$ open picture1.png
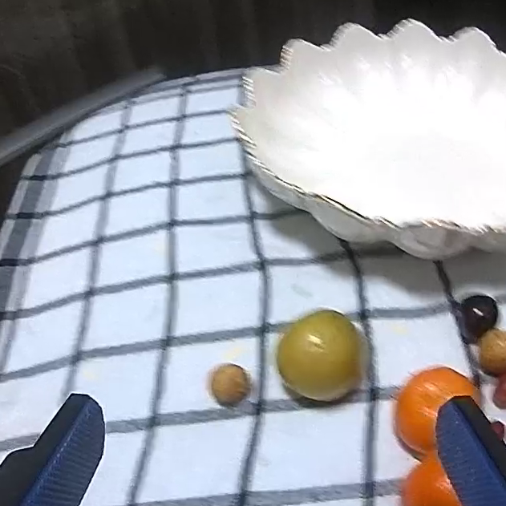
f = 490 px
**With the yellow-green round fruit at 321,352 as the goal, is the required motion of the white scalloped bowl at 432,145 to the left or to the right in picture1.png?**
left

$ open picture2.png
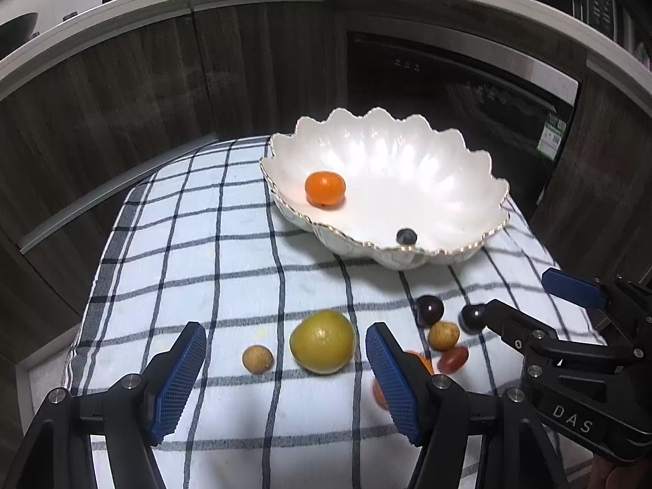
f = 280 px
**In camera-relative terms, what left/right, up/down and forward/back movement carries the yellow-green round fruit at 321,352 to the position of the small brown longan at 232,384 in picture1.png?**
left by 4.6 cm, down by 2.1 cm and forward by 2.0 cm

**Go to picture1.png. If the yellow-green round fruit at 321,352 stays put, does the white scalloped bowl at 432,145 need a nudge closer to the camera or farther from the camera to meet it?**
closer

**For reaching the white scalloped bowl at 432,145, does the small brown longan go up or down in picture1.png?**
up

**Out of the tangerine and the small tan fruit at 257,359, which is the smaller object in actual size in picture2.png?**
the small tan fruit

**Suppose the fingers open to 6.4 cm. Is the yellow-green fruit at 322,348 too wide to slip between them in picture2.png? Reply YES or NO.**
NO

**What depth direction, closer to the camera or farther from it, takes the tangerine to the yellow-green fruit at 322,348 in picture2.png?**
closer

